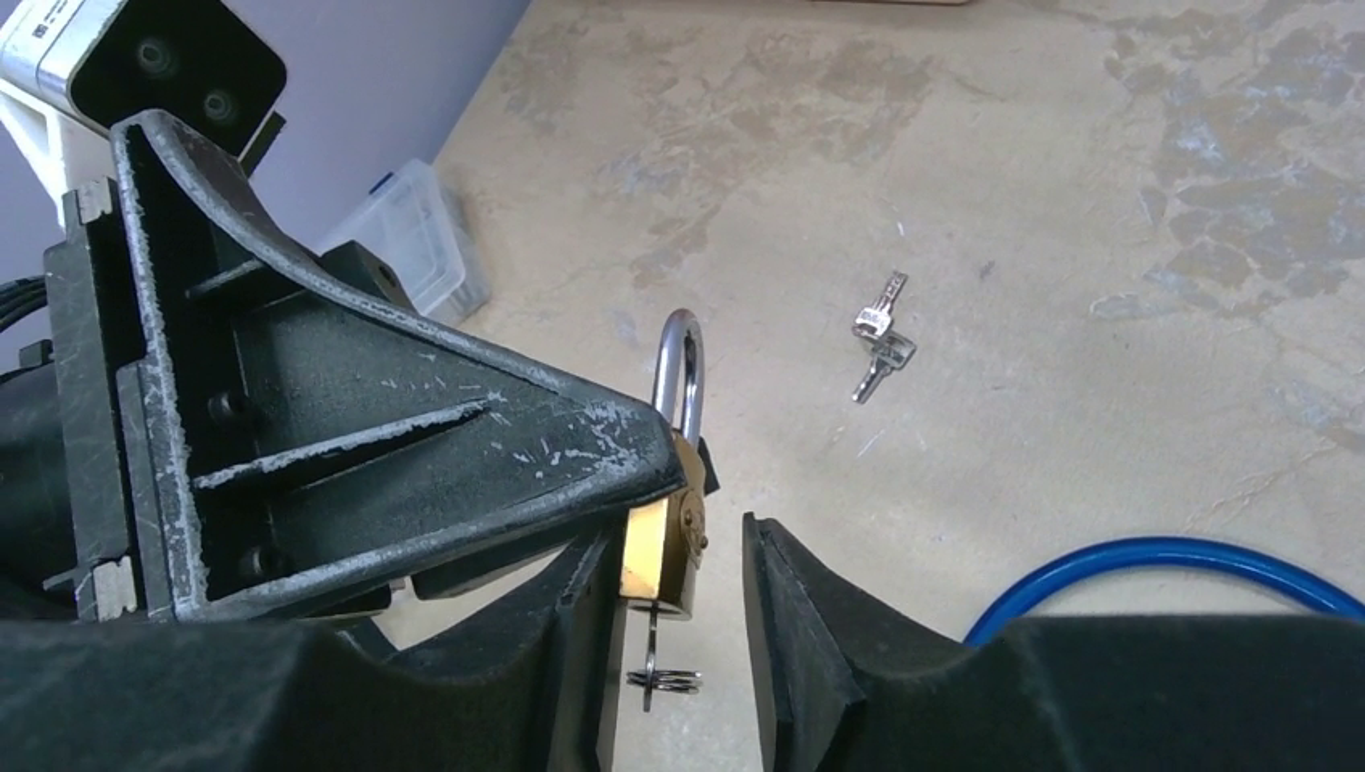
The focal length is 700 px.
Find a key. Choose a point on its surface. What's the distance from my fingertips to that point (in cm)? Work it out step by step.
Where the fingertips would meet: pixel (686, 519), depth ~ 14.8 cm
Key: pixel (874, 317), depth ~ 37.0 cm
Ahead = object depth - fingertip depth = 37.0 - 14.8 = 22.2 cm
Right of the fingertips ~ 9.7 cm
Down from the fingertips ~ -6.7 cm
Straight-line distance = sqrt(ahead**2 + right**2 + down**2) = sqrt(22.2**2 + 9.7**2 + (-6.7)**2) = 25.1 cm
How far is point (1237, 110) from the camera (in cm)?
32.3
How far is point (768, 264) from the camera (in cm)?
41.6
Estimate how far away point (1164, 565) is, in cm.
28.2
